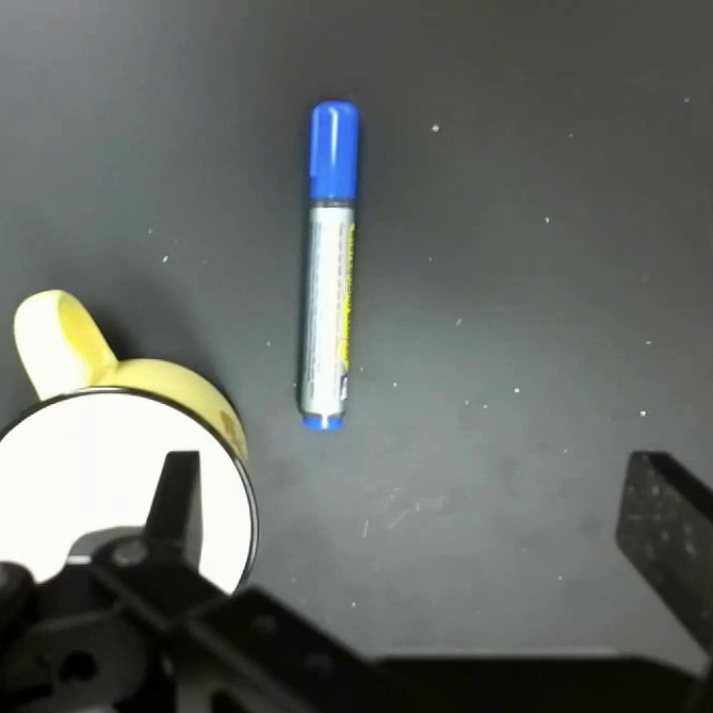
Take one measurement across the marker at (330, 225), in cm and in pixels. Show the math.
True span ≈ 12.9 cm
Opposite edges: (321, 430), (336, 101)
Span in the image = sqrt((336 - 321)^2 + (430 - 101)^2) = 329 px
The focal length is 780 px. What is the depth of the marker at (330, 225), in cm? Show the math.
Distance from the camera = focal length * true span / span in the image = 780 * 12.9 / 329 = 30.6 cm
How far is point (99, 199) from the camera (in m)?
0.32
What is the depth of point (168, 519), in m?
0.13
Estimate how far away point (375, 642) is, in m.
0.36
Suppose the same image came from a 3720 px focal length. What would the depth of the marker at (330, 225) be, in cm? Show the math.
Distance from the camera = focal length * true span / span in the image = 3720 * 12.9 / 329 = 145.9 cm
